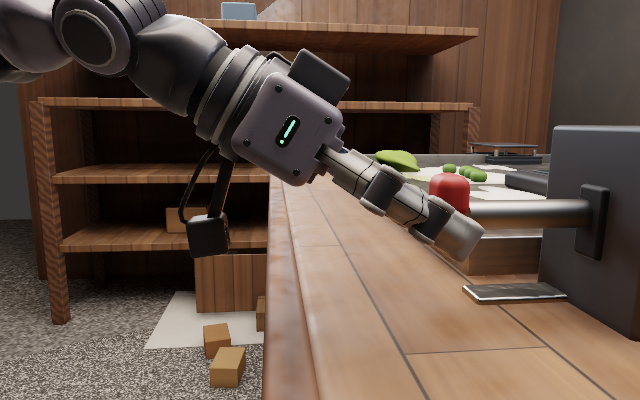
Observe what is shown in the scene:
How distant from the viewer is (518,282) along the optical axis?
0.359 m

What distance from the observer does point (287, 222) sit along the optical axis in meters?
0.570

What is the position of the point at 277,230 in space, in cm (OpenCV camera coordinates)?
(-5.2, 3.7, 52.6)

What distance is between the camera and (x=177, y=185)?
7.395ft

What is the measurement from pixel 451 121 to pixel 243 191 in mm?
1197

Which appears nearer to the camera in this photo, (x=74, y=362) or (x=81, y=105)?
(x=74, y=362)

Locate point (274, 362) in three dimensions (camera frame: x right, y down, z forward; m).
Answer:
(-0.025, 0.090, 0.237)

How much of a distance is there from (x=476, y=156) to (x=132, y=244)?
136.2 centimetres

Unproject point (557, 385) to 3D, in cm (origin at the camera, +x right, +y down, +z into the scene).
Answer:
(12.1, 9.4, 21.8)

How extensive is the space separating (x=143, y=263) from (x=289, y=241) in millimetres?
2066

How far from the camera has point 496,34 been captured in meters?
2.297

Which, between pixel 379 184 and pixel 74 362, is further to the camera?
pixel 74 362

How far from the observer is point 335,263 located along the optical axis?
404 mm

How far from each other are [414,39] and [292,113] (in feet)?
5.814

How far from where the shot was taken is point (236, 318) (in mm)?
1830

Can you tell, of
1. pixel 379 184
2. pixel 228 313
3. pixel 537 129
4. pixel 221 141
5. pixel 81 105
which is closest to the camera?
pixel 379 184

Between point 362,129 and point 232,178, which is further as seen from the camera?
point 362,129

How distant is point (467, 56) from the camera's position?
2.301 m

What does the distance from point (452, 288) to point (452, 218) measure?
13.6 cm

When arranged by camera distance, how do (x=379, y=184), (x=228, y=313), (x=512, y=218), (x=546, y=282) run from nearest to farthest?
(x=379, y=184)
(x=512, y=218)
(x=546, y=282)
(x=228, y=313)

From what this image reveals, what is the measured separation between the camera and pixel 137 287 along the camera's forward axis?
85.64 inches

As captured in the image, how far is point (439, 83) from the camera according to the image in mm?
2310

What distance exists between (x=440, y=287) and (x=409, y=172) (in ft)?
2.406
